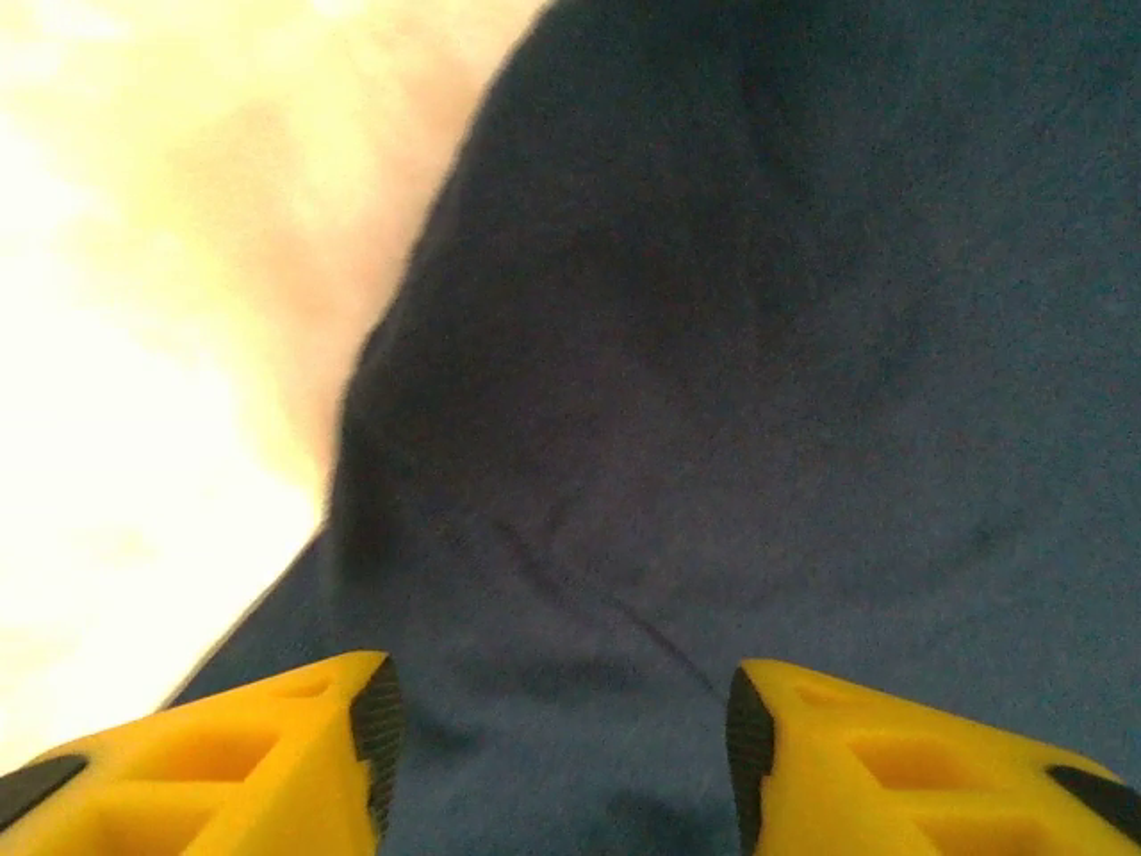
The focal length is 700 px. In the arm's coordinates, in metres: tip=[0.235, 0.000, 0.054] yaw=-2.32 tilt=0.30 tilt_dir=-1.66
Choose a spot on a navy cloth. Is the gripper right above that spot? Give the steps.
Navy cloth: pixel (751, 364)
Spot straight below the gripper: (508, 548)
Error right in the image ≈ 0.049 m
Error up in the image ≈ 0.034 m
Image right, in the arm's axes = (cos(yaw), sin(yaw)) = (cos(-2.32), sin(-2.32)) = (-0.681, -0.732)
Image up, in the arm's axes = (-sin(yaw), cos(yaw)) = (0.732, -0.681)
Move = error right × image right + error up × image up = 0.049 × (-0.681, -0.732) + 0.034 × (0.732, -0.681) = (-0.008, -0.059) m
New position = tip + move = (0.235, 0.000) + (-0.008, -0.059) = (0.227, -0.059) m
Distance to move = √((-0.008)² + (-0.059)²) = 0.060 m
Lined up (within 0.02 m)? 0.060 ≥ 0.02, so no
